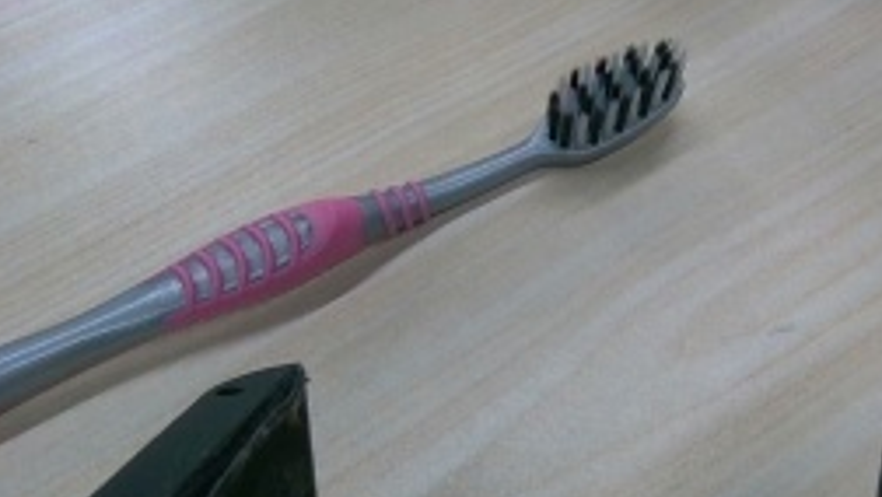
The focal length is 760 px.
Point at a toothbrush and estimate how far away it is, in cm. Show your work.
Location: (271, 253)
Edges: (218, 238), (248, 305)
Size in pixels = √((248 − 218)² + (305 − 238)²) = 73 px
Actual size ≈ 1.3 cm
Distance = focal length × actual size ÷ size in pixels = 760 × 1.3 ÷ 73 = 13.5 cm
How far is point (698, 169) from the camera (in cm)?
15.0
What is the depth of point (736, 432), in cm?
12.5
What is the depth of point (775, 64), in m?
0.163
